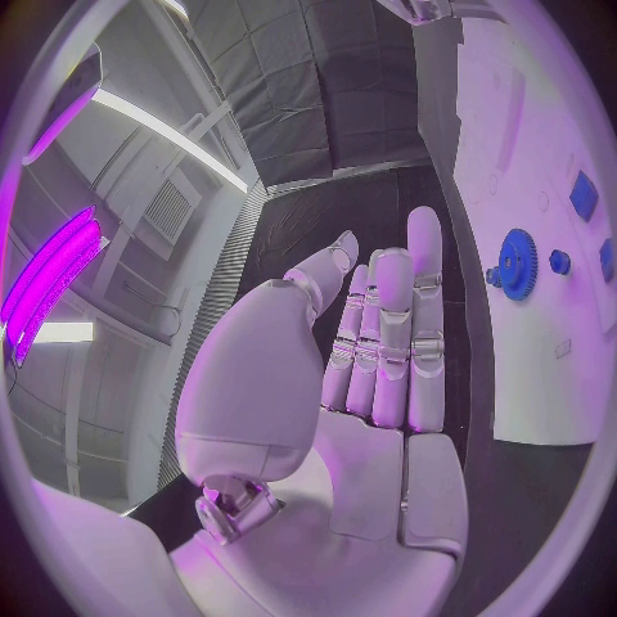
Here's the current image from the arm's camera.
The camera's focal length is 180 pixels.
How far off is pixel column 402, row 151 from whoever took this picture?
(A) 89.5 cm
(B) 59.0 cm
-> A
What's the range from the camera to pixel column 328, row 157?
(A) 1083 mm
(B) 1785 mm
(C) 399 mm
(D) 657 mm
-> A
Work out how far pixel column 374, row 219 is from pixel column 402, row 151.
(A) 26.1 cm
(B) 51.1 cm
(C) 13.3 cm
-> B
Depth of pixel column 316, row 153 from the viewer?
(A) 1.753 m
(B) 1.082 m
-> B
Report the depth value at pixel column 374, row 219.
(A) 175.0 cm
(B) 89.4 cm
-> B
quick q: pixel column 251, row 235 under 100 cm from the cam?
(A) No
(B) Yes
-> A
